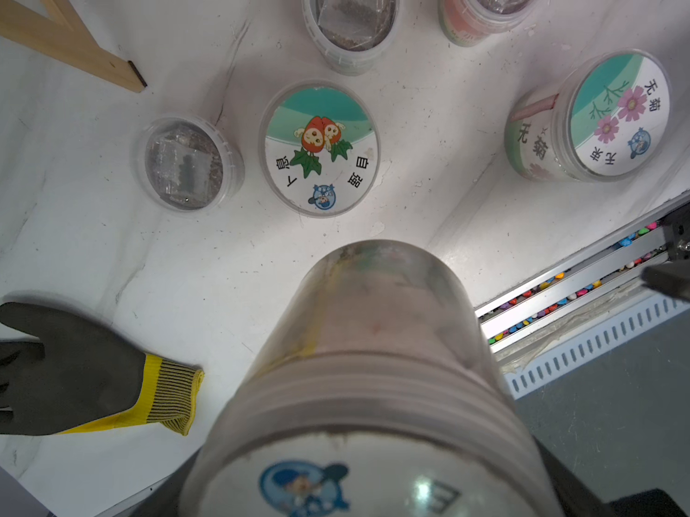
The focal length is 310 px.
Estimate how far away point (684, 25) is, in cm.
29.5
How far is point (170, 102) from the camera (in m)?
0.269
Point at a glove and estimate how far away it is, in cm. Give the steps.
Location: (76, 383)
Opposite edges: (68, 432), (71, 314)
Span in the image = sqrt((71 - 68)**2 + (432 - 314)**2) = 118 px
True span ~ 11.9 cm
Depth = focal length * true span / span in the image = 310 * 11.9 / 118 = 31.3 cm
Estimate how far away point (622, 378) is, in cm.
39.3
